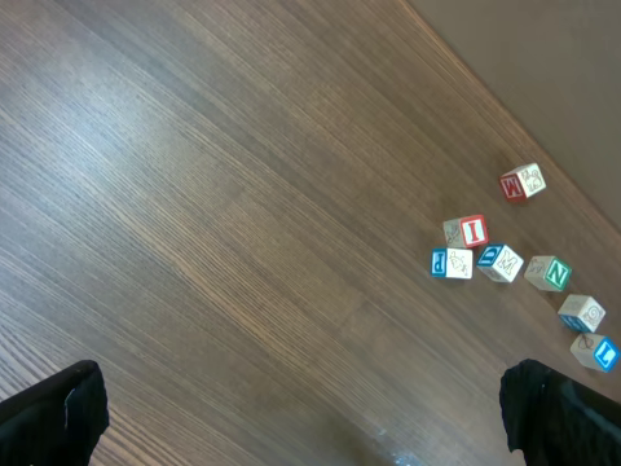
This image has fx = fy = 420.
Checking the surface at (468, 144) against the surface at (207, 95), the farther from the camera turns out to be the surface at (468, 144).
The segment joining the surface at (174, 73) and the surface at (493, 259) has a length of 374 mm.
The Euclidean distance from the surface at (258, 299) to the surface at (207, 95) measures 203 mm.
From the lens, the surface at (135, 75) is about 391 mm away.
